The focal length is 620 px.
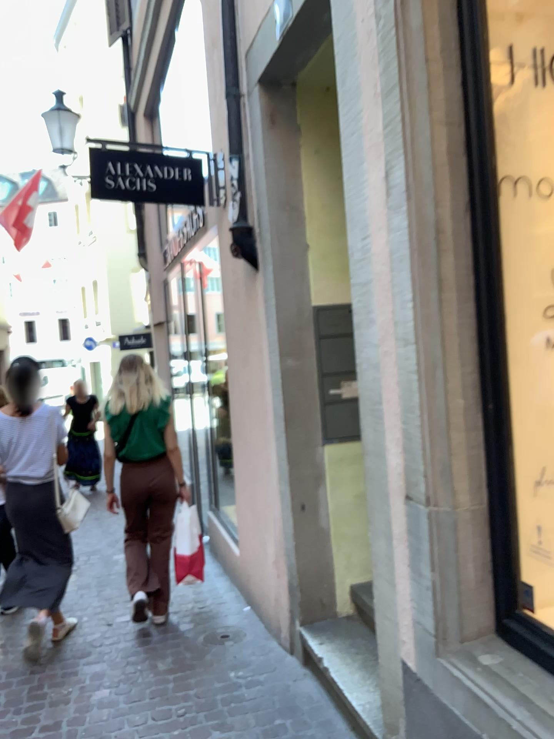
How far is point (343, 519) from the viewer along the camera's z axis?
9.89 ft

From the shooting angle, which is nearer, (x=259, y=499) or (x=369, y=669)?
(x=369, y=669)

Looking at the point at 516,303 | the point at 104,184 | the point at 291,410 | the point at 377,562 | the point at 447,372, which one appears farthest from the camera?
the point at 104,184

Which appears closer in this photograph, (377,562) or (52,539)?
(377,562)

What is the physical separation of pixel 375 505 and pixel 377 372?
0.44 metres

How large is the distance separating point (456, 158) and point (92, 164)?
2.43 meters

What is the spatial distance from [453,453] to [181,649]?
2321 mm

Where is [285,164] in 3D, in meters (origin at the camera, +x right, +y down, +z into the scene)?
(0.04, -0.96, 2.92)

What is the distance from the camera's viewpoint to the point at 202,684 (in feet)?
9.41

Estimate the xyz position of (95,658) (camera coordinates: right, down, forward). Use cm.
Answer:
(-97, 154, 328)

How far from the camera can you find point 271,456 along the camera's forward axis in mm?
3080

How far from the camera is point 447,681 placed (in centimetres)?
161

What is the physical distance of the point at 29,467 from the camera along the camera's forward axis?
3.46 m

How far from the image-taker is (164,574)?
3773 millimetres

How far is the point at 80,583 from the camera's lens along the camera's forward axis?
179 inches

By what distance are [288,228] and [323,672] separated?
77.9 inches

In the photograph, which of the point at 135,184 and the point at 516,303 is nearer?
the point at 516,303

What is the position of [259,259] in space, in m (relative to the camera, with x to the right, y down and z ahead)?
(-0.09, -0.54, 3.09)

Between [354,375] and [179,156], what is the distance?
1.79m

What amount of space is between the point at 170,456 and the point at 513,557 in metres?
2.54

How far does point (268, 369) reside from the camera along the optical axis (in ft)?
9.70

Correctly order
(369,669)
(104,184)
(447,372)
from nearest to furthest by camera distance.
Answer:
1. (447,372)
2. (369,669)
3. (104,184)

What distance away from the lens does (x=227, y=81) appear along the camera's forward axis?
3182 mm
